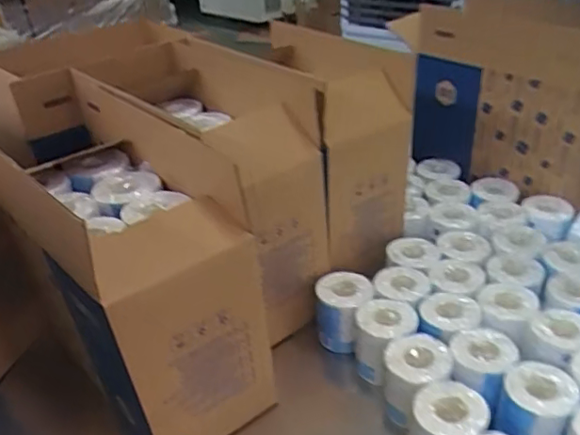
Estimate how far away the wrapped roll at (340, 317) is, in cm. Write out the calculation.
Endpoints: (344, 271), (344, 354)
Actual size ~ 14.2 cm
Apparent size = 354 - 271 = 83 px
Focal length ~ 560 px
Depth = focal length * actual size / apparent size = 560 * 14.2 / 83 = 95.8 cm
